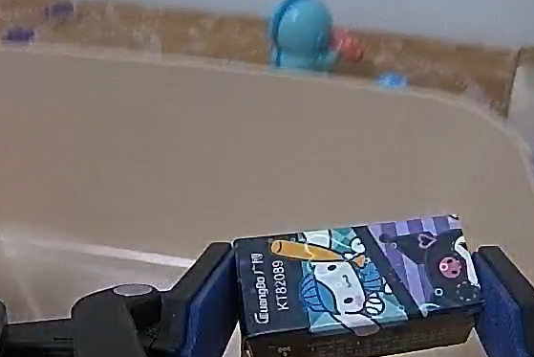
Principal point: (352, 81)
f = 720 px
**Question:** What translation vector, in inches, points from the camera to the blue toy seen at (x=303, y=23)? Axes: x forward, y right, z up.
**Answer:** (19.0, -1.4, 2.0)

